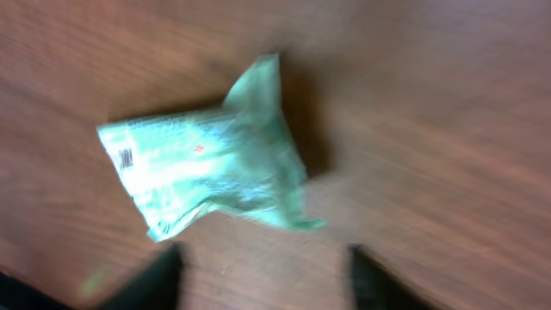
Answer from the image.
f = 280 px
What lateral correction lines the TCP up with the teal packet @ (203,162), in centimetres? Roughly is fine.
left: 3 centimetres
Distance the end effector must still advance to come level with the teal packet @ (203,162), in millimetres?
35 millimetres
